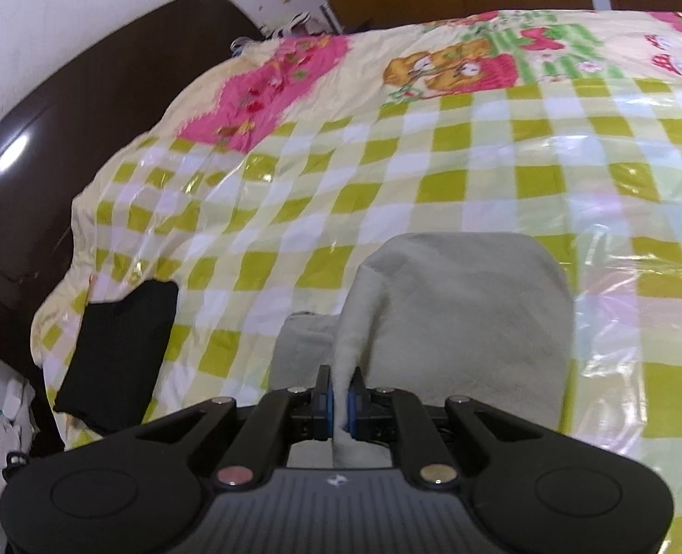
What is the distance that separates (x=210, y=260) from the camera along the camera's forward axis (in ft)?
1.615

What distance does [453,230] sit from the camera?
31.9 cm

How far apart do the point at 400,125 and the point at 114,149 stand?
32.56 inches

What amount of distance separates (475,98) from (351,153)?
0.719 feet

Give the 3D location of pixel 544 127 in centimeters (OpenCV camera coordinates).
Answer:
(25.8, -19.2, 35.3)

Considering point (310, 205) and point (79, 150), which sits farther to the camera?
point (79, 150)

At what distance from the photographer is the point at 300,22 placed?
1.332 meters

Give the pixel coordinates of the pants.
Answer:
(470, 315)

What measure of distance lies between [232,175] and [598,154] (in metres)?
0.549

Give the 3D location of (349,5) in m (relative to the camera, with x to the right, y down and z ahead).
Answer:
(0.070, -1.791, 1.753)

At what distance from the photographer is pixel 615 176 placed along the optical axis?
260mm

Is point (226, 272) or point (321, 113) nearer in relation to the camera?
point (226, 272)

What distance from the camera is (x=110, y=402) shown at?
0.368 m

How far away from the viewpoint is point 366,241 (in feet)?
1.185

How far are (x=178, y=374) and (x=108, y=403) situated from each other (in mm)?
120

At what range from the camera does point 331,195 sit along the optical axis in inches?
17.90

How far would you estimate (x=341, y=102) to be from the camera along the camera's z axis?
69.8 cm

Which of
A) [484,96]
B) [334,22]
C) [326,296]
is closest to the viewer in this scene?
[326,296]
